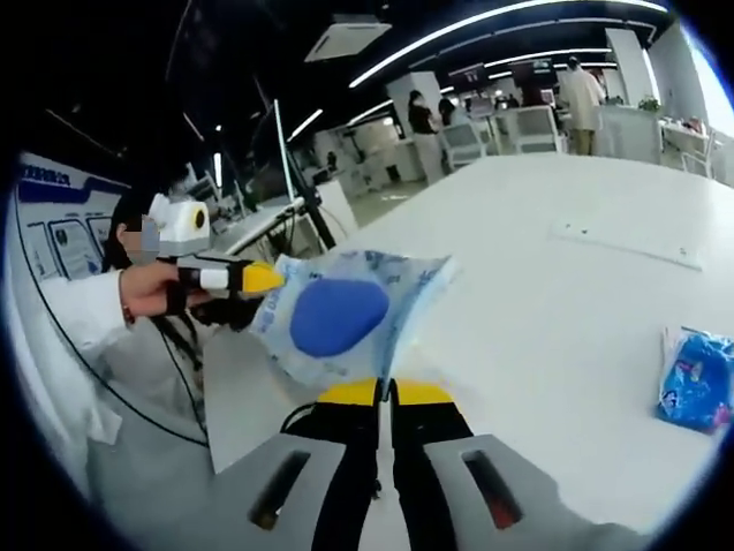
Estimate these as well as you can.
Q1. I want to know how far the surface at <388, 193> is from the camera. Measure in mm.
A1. 3988 millimetres from the camera.

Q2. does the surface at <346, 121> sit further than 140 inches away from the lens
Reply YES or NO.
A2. YES

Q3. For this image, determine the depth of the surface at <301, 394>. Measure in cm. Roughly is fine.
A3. It's 26 centimetres away.

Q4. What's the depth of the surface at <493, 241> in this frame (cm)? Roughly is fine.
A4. Its depth is about 35 centimetres.

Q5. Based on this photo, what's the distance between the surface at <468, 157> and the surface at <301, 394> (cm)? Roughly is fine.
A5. approx 288 centimetres

